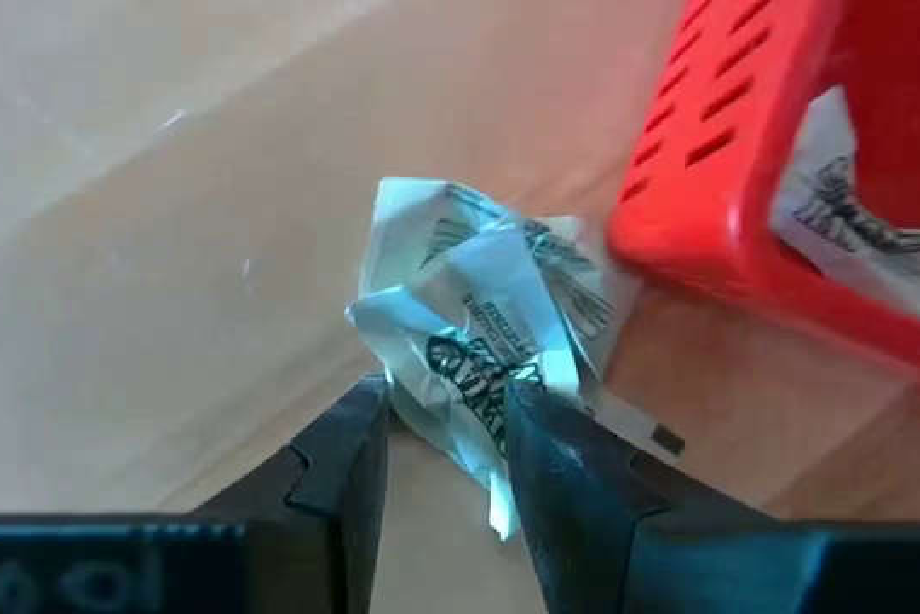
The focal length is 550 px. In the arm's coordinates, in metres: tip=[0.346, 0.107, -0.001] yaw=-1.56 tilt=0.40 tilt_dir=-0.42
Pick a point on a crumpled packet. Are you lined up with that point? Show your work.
Crumpled packet: at (476, 316)
Spot straight below the gripper: (453, 408)
Error right in the image ≈ 0.000 m
Error up in the image ≈ 0.018 m
Image right, in the arm's axes = (cos(yaw), sin(yaw)) = (cos(-1.56), sin(-1.56)) = (0.011, -1.000)
Image up, in the arm's axes = (-sin(yaw), cos(yaw)) = (1.000, 0.011)
Move = error right × image right + error up × image up = 0.000 × (0.011, -1.000) + 0.018 × (1.000, 0.011) = (0.018, 0.000) m
Goal = tip + move = (0.346, 0.107) + (0.018, 0.000) = (0.364, 0.107) m
Distance to move = √(0.018² + 0.000²) = 0.018 m
Lined up (within 0.02 m)? 0.018 < 0.02, so yes
